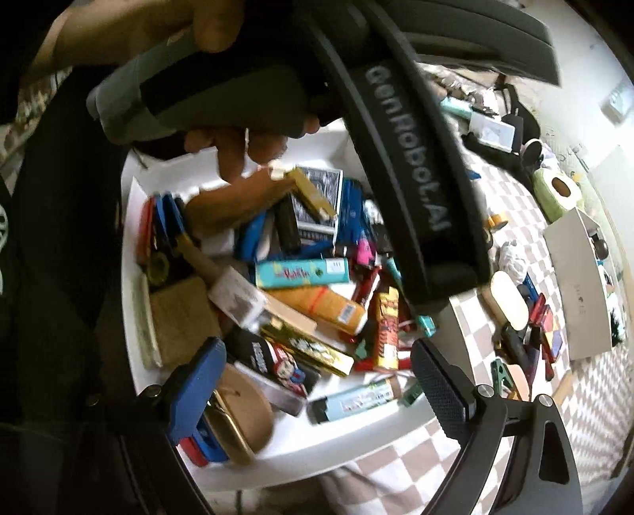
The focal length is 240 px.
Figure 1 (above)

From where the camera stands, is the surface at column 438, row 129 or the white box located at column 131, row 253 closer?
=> the surface at column 438, row 129
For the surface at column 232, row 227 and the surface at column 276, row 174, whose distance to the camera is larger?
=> the surface at column 276, row 174
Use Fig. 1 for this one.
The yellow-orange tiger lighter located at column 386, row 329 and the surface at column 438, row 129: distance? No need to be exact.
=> around 7 inches
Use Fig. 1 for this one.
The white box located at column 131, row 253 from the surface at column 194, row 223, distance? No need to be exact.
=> around 3 inches
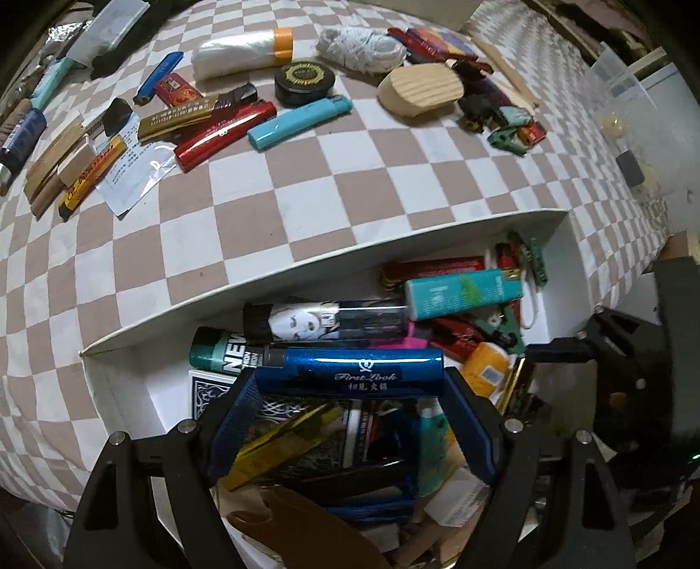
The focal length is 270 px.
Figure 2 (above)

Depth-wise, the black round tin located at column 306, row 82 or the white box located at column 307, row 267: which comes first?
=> the white box
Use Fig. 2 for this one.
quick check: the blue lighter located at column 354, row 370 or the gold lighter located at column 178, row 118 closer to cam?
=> the blue lighter
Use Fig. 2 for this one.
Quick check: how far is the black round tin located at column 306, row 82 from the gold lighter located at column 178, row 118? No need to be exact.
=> around 4 inches
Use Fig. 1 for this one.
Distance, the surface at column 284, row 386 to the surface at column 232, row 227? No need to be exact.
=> around 6 inches
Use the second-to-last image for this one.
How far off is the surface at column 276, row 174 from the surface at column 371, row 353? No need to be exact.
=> around 8 inches
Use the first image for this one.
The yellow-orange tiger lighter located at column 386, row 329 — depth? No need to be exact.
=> around 8 inches
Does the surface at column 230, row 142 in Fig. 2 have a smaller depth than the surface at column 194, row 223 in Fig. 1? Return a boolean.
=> true
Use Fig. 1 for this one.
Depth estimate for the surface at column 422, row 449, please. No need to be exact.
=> around 7 inches
